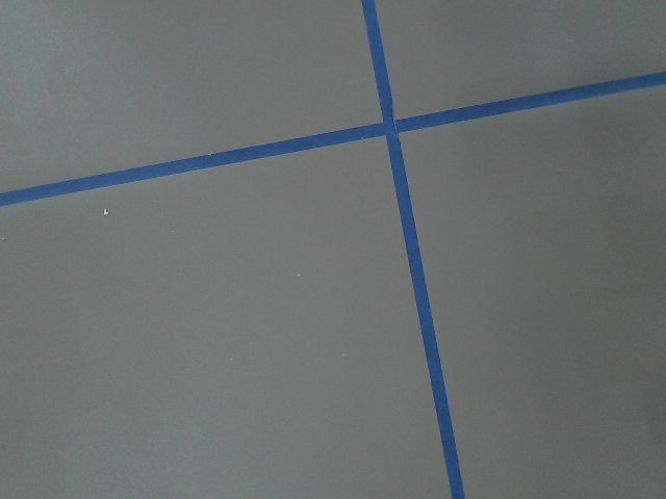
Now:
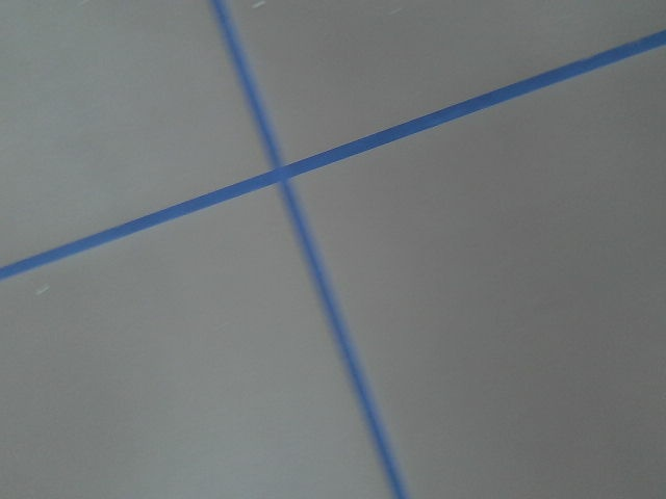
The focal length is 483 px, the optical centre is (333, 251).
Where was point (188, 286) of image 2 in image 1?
[275, 227]
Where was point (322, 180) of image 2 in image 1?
[429, 140]
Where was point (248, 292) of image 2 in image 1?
[337, 241]
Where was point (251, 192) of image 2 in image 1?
[355, 141]
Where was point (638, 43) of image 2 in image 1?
out of view
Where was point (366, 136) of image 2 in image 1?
[478, 105]
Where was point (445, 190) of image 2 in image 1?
[546, 168]
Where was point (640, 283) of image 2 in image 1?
out of view
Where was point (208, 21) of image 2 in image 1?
out of view
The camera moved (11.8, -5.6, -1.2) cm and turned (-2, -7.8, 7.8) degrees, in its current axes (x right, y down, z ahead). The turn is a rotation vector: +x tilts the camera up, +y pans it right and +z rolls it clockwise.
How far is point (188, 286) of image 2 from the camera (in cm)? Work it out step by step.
In image 1: (275, 227)
Lens distortion: small
Corrected for the turn = (275, 227) rotated by (2, 7.8, -7.8) degrees = (337, 214)
Parallax in x = 337 - 188 = 149 px
Pixels from centre = 337 - 333 = 4 px
Depth = (focal length · move right - pixels from centre · move ahead) / parallax = (483 · 11.8 - 4 · (-1.2)) / 149 = (5699.4 - (-4.8)) / 149 = 5704.2 / 149 = 38.3 cm
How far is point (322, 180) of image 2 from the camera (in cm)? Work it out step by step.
In image 1: (429, 140)
Lens distortion: small
Corrected for the turn = (429, 140) rotated by (2, 7.8, -7.8) degrees = (483, 101)
Parallax in x = 483 - 322 = 161 px
Pixels from centre = 483 - 333 = 150 px
Depth = (focal length · move right - pixels from centre · move ahead) / parallax = (483 · 11.8 - 150 · (-1.2)) / 161 = (5699.4 - (-180)) / 161 = 5879.4 / 161 = 36.5 cm
